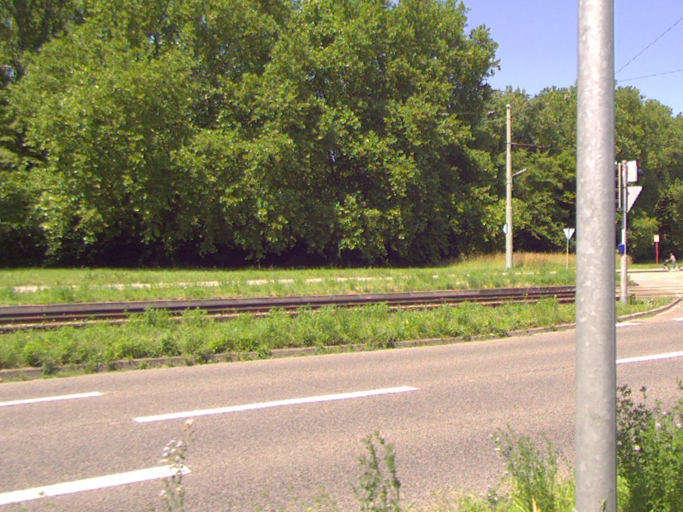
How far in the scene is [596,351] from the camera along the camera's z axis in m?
2.82

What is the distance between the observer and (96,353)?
950cm

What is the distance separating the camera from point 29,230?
4345cm

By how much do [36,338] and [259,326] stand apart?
319cm

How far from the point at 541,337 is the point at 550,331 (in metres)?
0.85

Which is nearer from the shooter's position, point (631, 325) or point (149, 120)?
point (631, 325)

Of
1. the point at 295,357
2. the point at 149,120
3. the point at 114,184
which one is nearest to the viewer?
the point at 295,357

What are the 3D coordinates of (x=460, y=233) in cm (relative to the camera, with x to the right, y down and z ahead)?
(941, -173, 5212)

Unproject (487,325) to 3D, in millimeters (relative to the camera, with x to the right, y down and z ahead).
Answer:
(2853, 1306, 12902)

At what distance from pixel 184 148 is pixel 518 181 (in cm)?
4213

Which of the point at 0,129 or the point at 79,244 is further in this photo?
the point at 0,129

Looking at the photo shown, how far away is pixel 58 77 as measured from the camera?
43404 mm

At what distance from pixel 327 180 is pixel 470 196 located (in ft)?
40.1

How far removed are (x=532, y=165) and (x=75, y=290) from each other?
2367 inches

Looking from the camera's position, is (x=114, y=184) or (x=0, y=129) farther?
(x=0, y=129)

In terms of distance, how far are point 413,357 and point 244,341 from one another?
9.02 feet

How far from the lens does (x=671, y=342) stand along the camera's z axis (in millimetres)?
10654

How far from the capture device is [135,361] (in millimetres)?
9621

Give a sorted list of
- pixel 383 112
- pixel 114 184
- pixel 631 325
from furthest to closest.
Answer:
1. pixel 383 112
2. pixel 114 184
3. pixel 631 325

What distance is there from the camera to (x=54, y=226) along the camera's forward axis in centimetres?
3838

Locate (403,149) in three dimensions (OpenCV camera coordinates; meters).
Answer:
(4.33, -7.07, 45.87)

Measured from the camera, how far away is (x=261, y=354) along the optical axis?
1008 centimetres

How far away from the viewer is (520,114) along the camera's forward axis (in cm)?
7801
